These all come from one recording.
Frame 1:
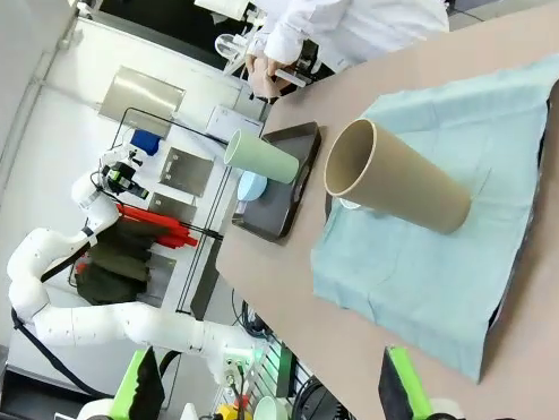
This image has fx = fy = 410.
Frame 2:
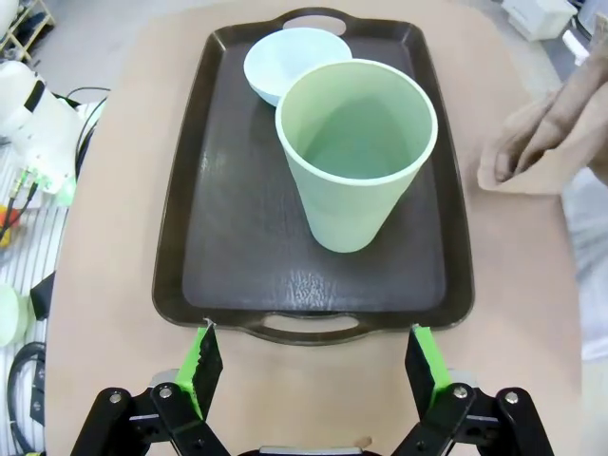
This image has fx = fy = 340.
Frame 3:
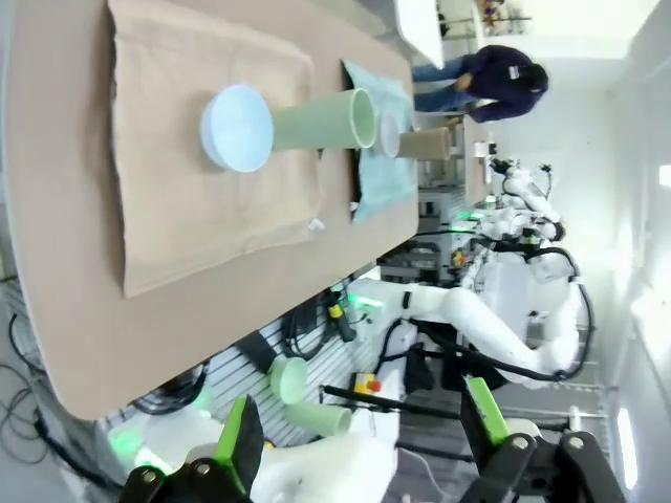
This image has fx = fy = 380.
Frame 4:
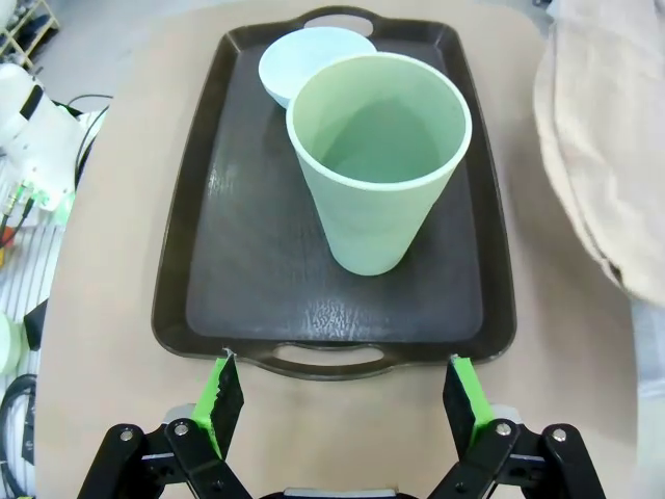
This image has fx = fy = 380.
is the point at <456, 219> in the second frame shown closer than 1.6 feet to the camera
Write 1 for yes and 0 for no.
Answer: 1
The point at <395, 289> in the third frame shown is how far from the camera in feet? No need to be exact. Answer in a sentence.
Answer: The distance from the camera to the point at <395, 289> in the third frame shown is 4 feet.
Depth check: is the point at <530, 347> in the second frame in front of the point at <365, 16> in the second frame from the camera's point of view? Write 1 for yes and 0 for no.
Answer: 1
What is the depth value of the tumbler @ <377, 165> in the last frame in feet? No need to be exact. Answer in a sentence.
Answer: The distance from the camera to the tumbler @ <377, 165> in the last frame comes out to 1 foot.
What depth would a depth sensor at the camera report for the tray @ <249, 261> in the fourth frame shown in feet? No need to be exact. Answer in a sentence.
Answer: The distance from the camera to the tray @ <249, 261> in the fourth frame shown is 1 foot.
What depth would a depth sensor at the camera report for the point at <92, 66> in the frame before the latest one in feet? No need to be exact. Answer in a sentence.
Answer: Looking through the camera, the point at <92, 66> in the frame before the latest one is about 1 foot away.
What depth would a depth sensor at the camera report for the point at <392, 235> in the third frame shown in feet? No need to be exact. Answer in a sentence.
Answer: From the look of it, the point at <392, 235> in the third frame shown is 4 feet from the camera.
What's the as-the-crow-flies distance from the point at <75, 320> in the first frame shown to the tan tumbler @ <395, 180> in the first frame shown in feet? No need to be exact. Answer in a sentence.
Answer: As the crow flies, the point at <75, 320> in the first frame shown to the tan tumbler @ <395, 180> in the first frame shown is 3 feet.
